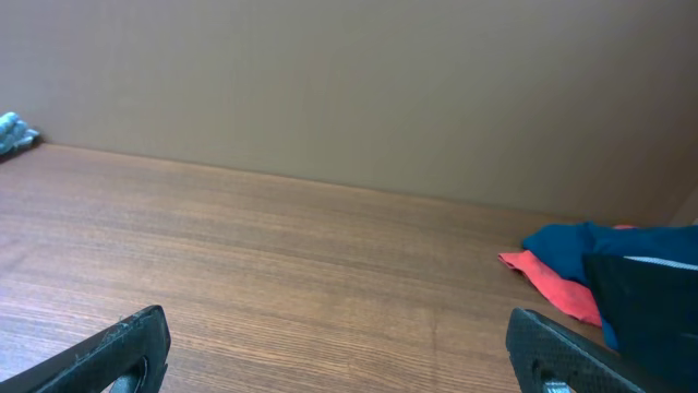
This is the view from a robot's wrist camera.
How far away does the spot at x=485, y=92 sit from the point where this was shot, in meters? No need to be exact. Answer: It's roughly 0.51 m from the lens.
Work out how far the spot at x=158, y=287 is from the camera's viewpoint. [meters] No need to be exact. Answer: Its depth is about 0.35 m.
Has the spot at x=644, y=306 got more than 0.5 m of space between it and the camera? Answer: Nope
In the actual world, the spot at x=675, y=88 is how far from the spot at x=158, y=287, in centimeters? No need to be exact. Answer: About 69 cm.
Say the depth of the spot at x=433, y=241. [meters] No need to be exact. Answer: I'd estimate 0.48 m.
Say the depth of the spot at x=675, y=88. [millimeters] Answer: I'd say 481 mm.
